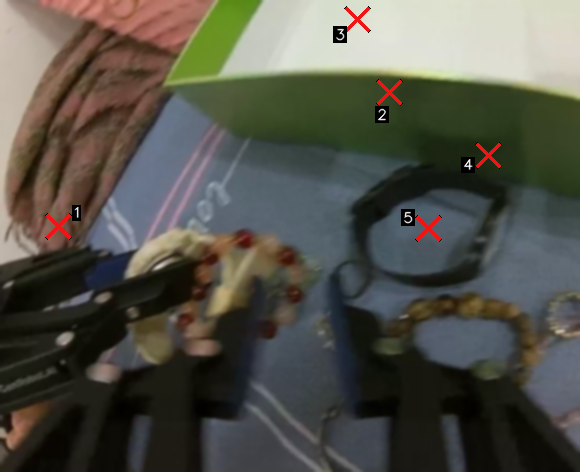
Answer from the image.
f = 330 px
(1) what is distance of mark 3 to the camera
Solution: 8.0 in
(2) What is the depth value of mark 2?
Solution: 4.2 in
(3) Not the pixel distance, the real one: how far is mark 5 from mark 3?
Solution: 6.7 in
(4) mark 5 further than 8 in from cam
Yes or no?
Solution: no
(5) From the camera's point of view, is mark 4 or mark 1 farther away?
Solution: mark 1
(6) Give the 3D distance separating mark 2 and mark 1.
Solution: 15.4 in
